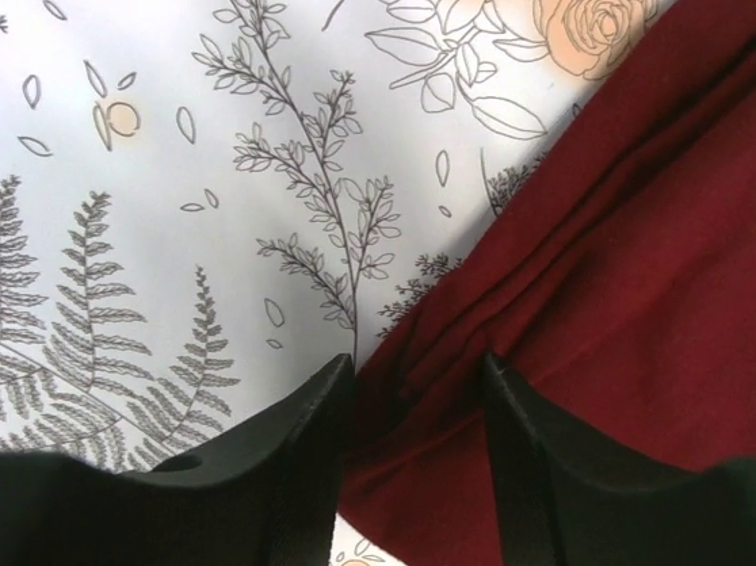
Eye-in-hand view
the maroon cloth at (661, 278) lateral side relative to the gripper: Right
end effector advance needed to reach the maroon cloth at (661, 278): 1.0 centimeters
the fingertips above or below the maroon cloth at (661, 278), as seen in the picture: Below
